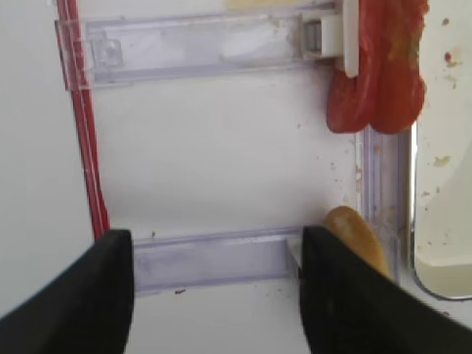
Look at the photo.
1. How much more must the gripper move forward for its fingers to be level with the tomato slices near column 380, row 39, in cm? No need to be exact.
About 13 centimetres.
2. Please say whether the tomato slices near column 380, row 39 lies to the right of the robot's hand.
yes
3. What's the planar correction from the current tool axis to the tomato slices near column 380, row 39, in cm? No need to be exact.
Right: 8 centimetres, then up: 4 centimetres.
